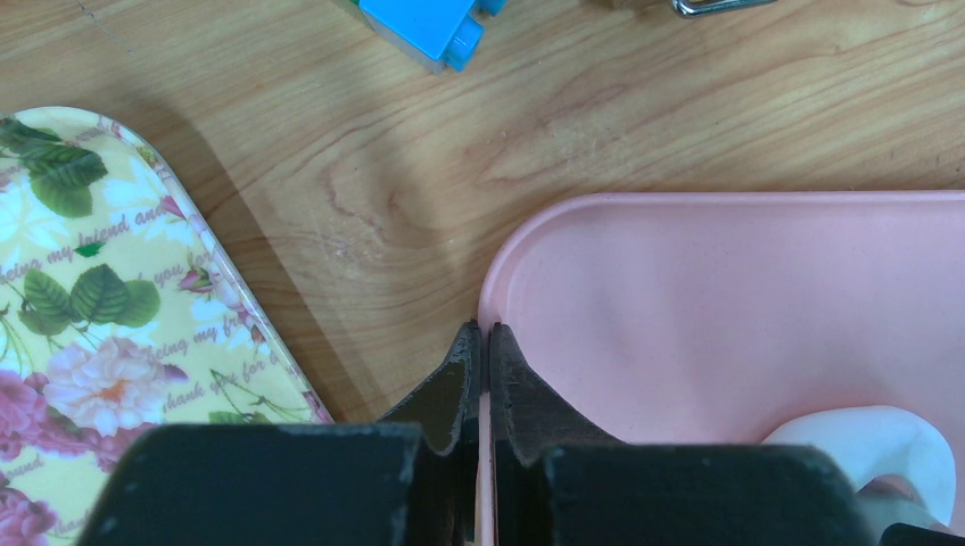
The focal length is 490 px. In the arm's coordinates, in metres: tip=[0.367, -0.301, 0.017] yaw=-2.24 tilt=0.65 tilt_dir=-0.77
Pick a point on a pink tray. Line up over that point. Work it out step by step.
Pink tray: at (718, 313)
Where the gripper would land: (486, 333)
Offset right in the image ≈ 0.074 m
Offset up in the image ≈ 0.005 m
Image right, in the arm's axes = (cos(yaw), sin(yaw)) = (cos(-2.24), sin(-2.24)) = (-0.620, -0.784)
Image up, in the arm's axes = (-sin(yaw), cos(yaw)) = (0.784, -0.620)
Move = offset right × image right + offset up × image up = 0.074 × (-0.620, -0.784) + 0.005 × (0.784, -0.620) = (-0.042, -0.061) m
Goal = tip + move = (0.367, -0.301) + (-0.042, -0.061) = (0.325, -0.362) m
Distance to move = √((-0.042)² + (-0.061)²) = 0.074 m
Lined up already (within 0.02 m)? 0.074 ≥ 0.02, so no
